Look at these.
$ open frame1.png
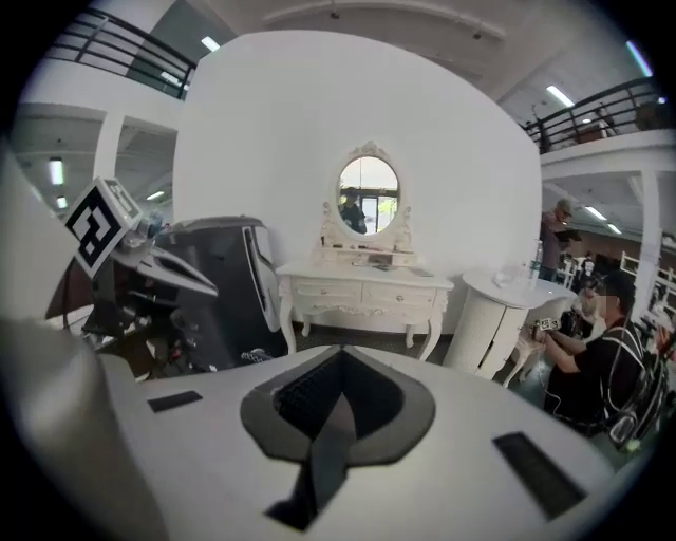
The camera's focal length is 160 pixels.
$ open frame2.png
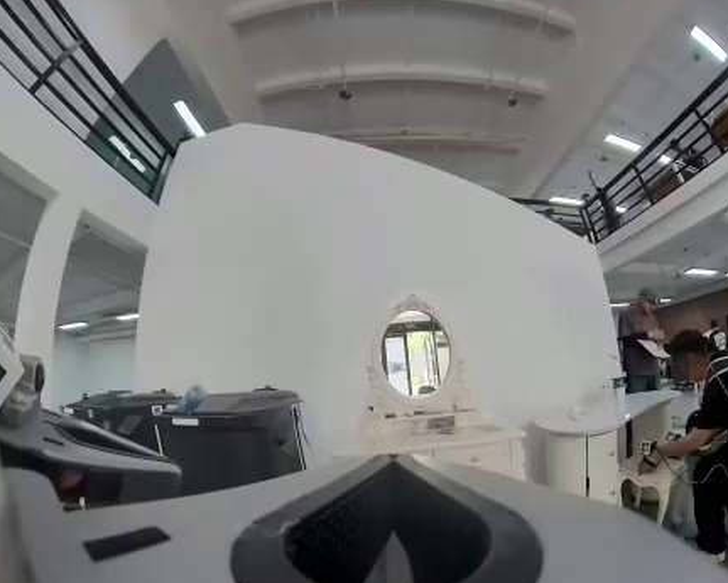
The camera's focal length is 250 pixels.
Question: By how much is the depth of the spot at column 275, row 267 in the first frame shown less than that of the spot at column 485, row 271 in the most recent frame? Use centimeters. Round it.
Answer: 43 cm

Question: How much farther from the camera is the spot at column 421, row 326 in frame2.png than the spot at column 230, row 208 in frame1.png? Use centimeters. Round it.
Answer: 46 cm

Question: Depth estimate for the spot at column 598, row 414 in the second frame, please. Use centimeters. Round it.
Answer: 99 cm

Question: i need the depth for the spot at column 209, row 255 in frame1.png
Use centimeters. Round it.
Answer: 58 cm

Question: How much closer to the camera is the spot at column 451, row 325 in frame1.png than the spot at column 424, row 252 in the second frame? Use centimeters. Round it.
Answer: 53 cm

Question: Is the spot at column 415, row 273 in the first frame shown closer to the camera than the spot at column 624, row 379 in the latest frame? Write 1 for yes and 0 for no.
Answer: 1

